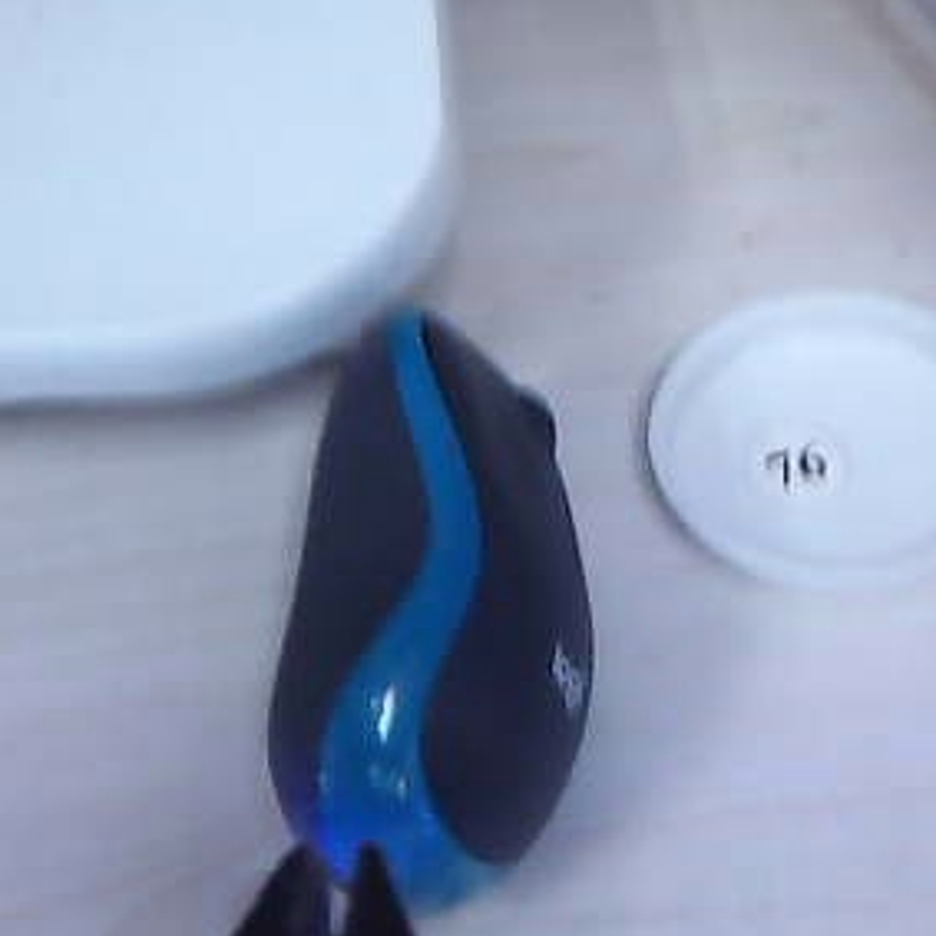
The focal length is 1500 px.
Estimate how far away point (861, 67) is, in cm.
34.3
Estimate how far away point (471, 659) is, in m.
0.210
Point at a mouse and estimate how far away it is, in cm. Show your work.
Position in the image: (434, 666)
Edge pixels: (295, 587), (591, 641)
Span in the image = √((591 − 295)² + (641 − 587)²) = 301 px
True span ≈ 4.5 cm
Distance from the camera = focal length × true span / span in the image = 1500 × 4.5 / 301 = 22.4 cm
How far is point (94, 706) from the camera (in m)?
0.268
